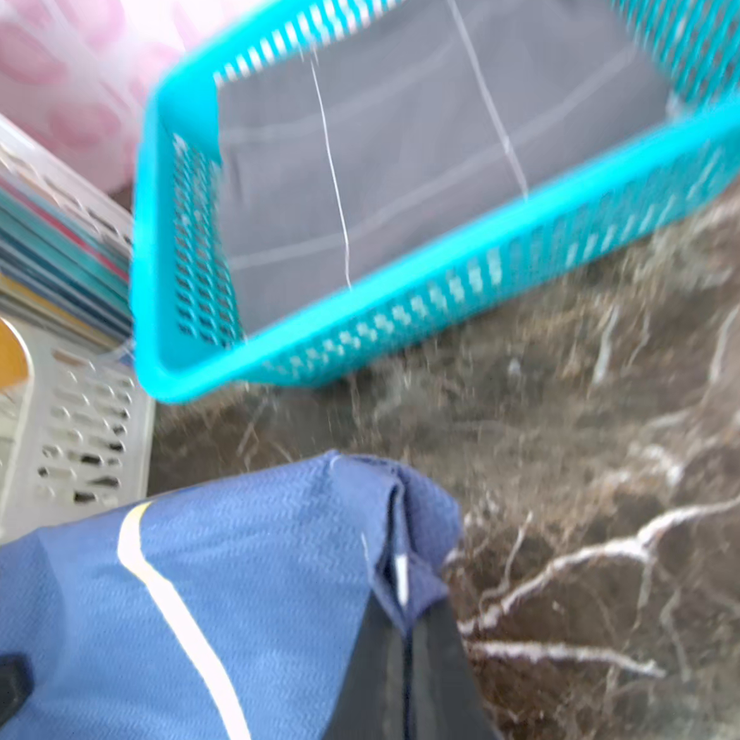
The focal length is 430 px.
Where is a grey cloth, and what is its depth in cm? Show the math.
Position in the image: (496, 80)
Edge pixels: (217, 219), (621, 20)
Apparent span = √((621 − 217)² + (219 − 20)²) = 450 px
True span ≈ 22.9 cm
Depth = focal length × true span ÷ apparent span = 430 × 22.9 ÷ 450 = 21.9 cm
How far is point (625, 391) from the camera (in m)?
0.230
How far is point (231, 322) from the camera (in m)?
0.272
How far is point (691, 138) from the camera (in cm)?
15.2
